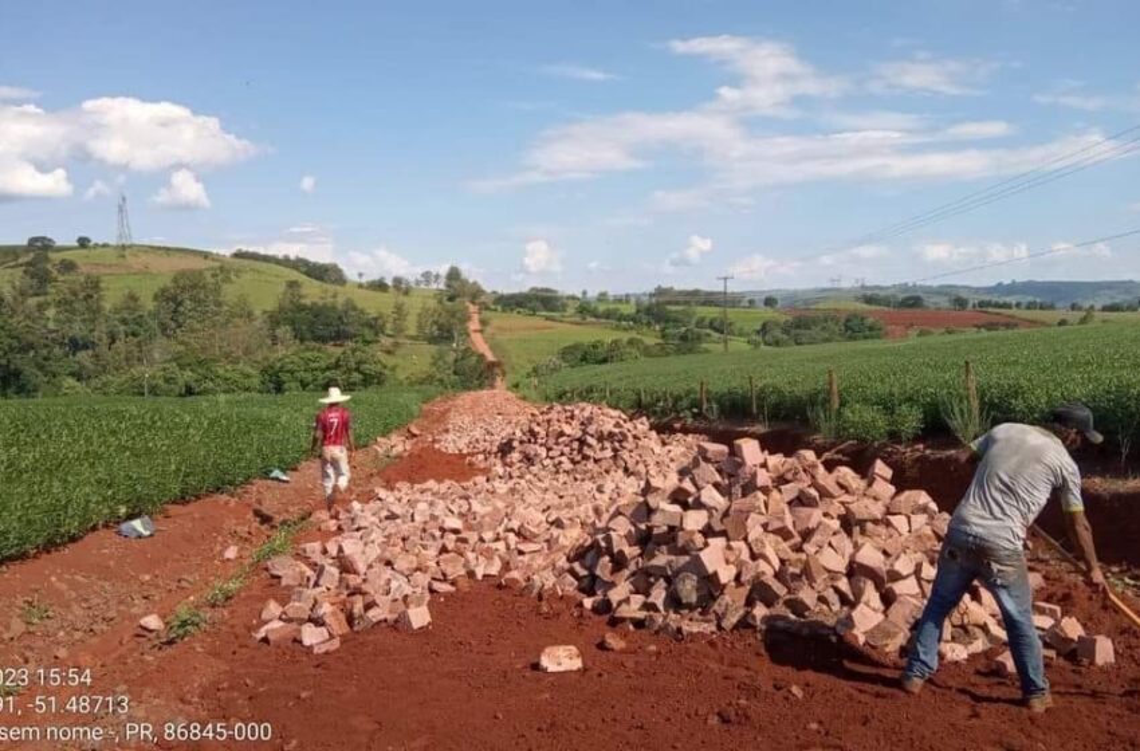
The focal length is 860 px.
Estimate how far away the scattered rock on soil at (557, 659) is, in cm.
654.3
